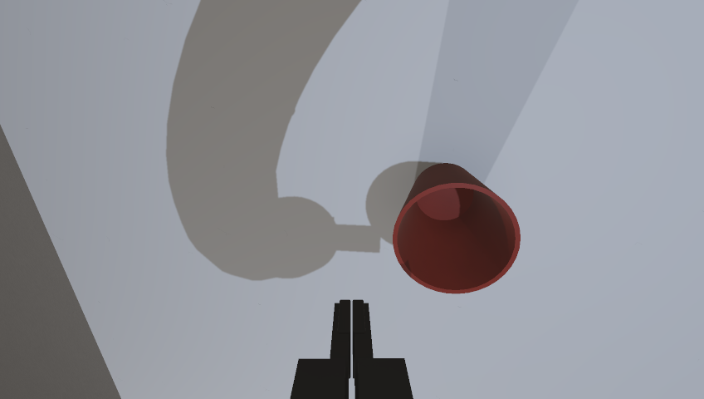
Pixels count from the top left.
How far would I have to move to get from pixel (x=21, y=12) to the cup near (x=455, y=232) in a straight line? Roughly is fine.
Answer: 443 millimeters
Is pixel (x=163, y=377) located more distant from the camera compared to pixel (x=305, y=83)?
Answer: Yes
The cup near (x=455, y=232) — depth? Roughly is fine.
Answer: 296 millimeters
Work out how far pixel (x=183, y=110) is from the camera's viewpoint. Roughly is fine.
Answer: 329 millimeters
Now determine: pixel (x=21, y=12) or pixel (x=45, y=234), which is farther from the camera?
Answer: Pixel (x=45, y=234)
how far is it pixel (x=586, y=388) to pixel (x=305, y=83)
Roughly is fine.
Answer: 410 millimeters
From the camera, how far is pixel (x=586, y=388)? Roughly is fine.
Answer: 358 millimeters
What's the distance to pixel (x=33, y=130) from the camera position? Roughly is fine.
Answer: 365 millimeters
